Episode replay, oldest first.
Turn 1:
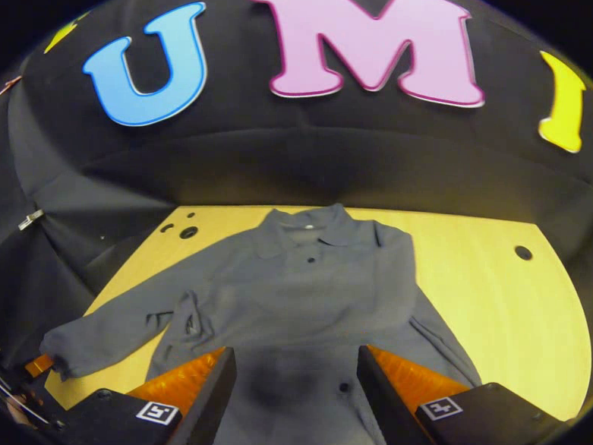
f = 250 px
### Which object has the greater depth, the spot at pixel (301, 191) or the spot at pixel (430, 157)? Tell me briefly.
The spot at pixel (301, 191) is the more distant one.

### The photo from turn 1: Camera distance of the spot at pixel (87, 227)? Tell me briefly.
71.3 cm, roughly.

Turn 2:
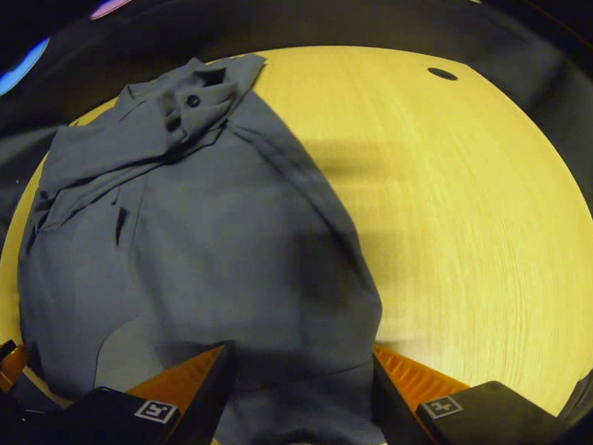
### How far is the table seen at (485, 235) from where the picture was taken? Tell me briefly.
Maybe 15.4 cm.

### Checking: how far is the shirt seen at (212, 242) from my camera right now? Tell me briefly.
Looks like 17.8 cm.

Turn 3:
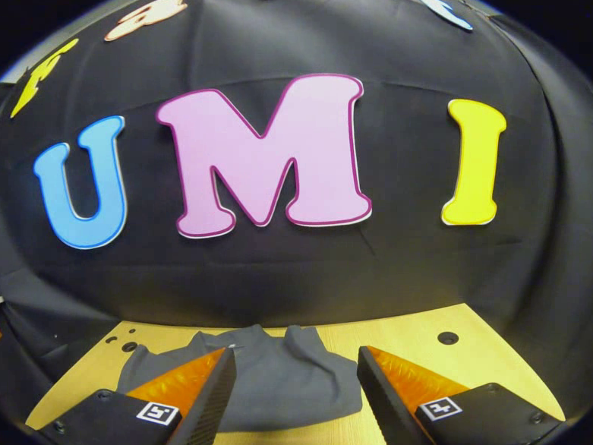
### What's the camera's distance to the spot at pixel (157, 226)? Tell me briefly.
Around 43.6 cm.

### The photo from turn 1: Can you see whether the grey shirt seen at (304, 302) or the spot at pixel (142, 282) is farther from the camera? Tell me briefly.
the spot at pixel (142, 282)

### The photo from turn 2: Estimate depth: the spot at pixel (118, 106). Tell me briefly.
It's about 36.0 cm away.

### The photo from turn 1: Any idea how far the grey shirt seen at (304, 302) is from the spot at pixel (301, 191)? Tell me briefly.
Close to 31.6 cm.

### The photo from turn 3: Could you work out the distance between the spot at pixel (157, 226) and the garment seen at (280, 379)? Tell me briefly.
That's roughly 43.2 cm.

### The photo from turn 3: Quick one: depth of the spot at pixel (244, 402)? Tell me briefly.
The depth is 32.6 cm.

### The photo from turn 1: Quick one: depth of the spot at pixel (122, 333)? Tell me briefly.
Estimated at 33.5 cm.

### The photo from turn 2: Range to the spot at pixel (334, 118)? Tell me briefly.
23.8 cm, roughly.

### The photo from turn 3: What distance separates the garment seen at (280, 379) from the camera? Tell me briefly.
Depth: 39.1 cm.

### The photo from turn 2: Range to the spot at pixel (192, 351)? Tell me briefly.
The camera is 13.6 cm from the spot at pixel (192, 351).

